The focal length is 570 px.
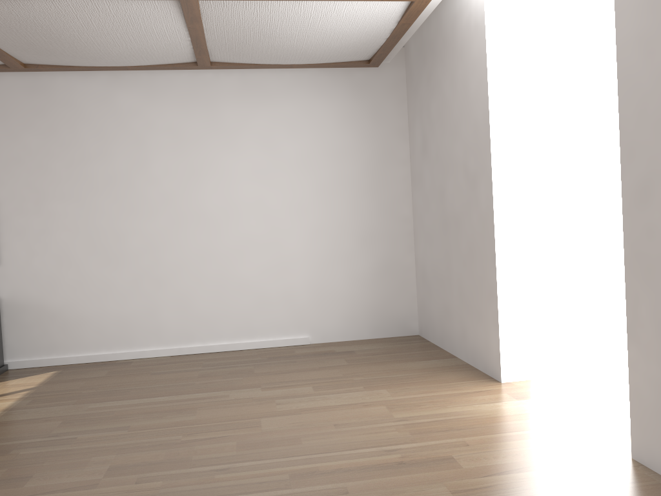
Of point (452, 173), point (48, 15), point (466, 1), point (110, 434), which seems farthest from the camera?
point (452, 173)

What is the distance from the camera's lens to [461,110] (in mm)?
3899

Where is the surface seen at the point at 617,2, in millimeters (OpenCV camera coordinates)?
(1135, -969, 2265)

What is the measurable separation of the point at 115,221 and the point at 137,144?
672 millimetres

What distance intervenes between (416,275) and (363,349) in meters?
0.89

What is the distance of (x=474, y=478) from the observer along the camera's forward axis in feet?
7.32

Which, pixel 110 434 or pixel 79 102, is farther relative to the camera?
pixel 79 102

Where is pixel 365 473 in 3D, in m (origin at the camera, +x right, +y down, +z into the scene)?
(0.14, 0.92, 2.33)

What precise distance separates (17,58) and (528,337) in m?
4.09

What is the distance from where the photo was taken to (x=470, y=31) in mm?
3687

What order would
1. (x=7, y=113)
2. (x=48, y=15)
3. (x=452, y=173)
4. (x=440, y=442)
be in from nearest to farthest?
(x=440, y=442) → (x=48, y=15) → (x=452, y=173) → (x=7, y=113)

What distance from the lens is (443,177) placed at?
4.34 metres

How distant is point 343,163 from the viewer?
507 cm

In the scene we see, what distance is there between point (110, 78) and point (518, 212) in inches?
136

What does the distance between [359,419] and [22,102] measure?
3776mm

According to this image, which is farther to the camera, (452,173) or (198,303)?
(198,303)

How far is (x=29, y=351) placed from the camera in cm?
472

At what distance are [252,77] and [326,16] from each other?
147 cm

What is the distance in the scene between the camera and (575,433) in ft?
8.69

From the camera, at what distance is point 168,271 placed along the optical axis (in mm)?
4870

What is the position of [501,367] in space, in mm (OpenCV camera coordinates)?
(1056, 738, 3528)

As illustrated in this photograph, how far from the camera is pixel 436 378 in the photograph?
12.2ft

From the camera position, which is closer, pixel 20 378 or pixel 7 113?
pixel 20 378
